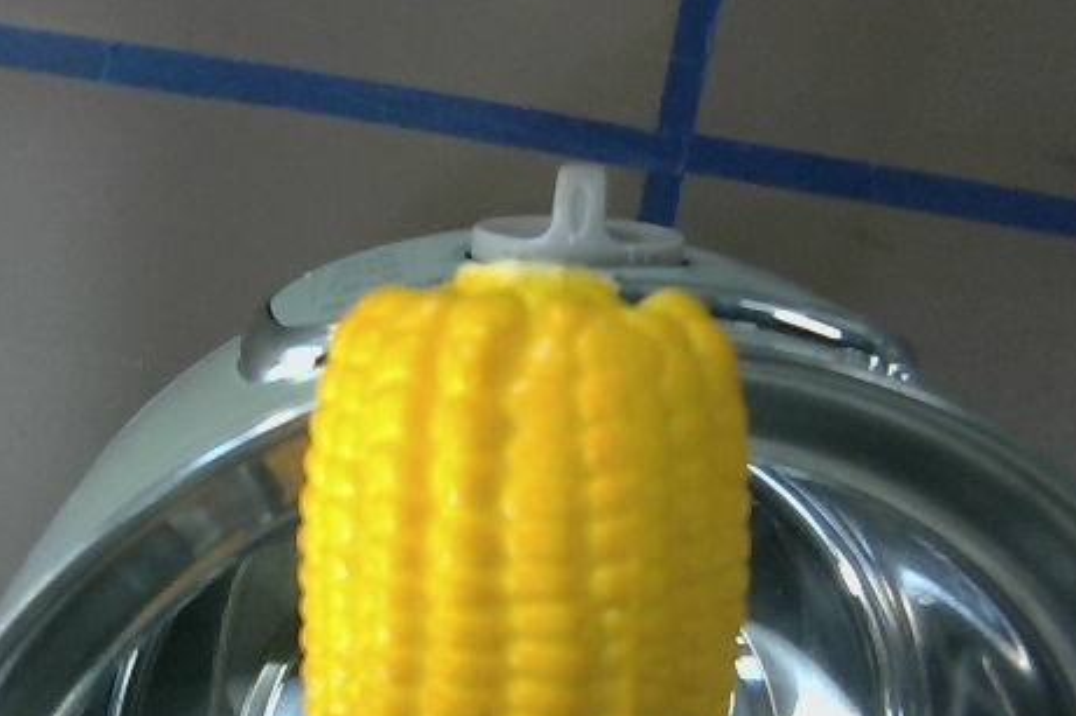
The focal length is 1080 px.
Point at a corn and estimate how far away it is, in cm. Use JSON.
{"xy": [523, 535], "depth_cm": 10.7}
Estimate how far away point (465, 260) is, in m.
0.236
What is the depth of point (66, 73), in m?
0.263
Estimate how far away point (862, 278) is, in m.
0.288
